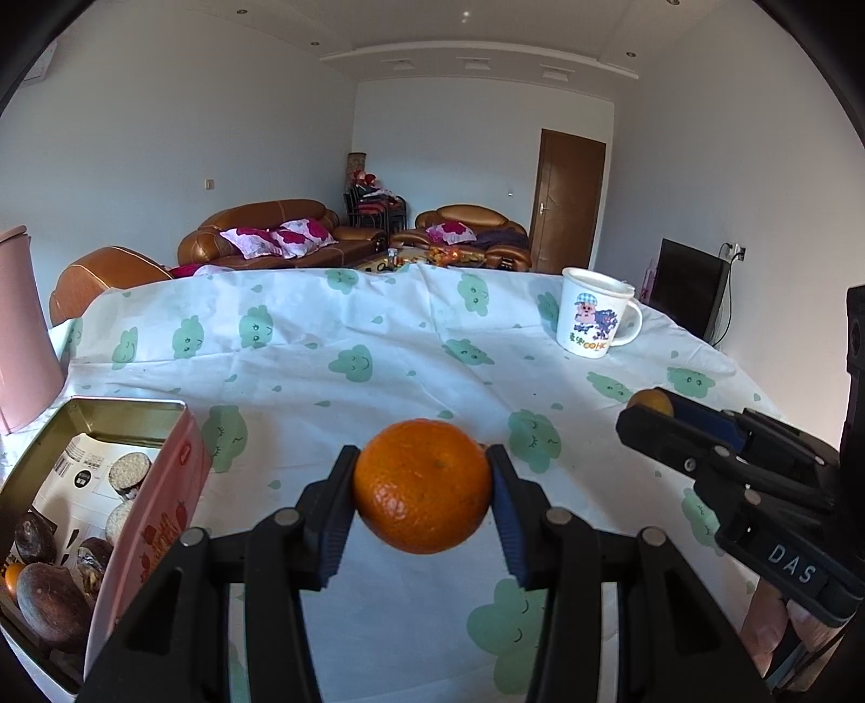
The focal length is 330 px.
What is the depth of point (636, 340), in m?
0.39
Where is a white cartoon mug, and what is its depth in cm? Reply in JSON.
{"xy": [596, 301], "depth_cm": 34.8}
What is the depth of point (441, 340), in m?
0.39
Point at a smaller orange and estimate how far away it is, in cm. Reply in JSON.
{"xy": [421, 477], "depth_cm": 9.3}
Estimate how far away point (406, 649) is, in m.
0.11
